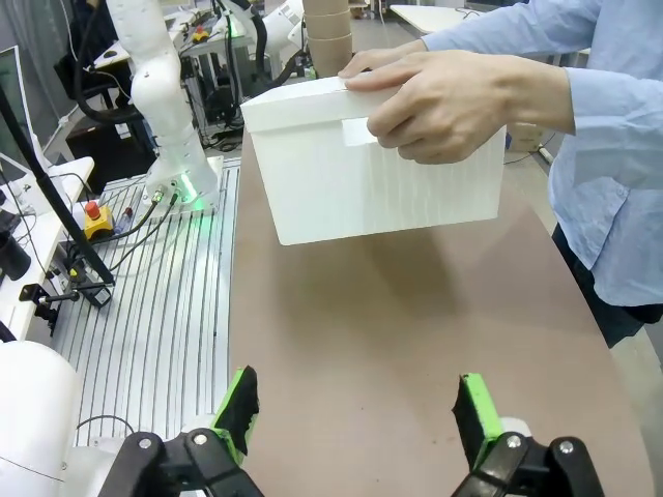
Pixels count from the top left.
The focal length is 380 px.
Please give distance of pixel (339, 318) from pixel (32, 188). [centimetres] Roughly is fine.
Roughly 95 centimetres in a straight line.
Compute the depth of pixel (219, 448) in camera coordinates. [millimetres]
Somewhere near 85 millimetres.
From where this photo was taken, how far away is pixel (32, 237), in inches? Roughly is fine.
The depth is 30 inches.
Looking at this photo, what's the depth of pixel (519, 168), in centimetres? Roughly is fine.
Pixel (519, 168) sits about 218 centimetres away.
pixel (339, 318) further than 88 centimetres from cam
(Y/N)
N
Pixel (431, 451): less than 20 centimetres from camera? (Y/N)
N
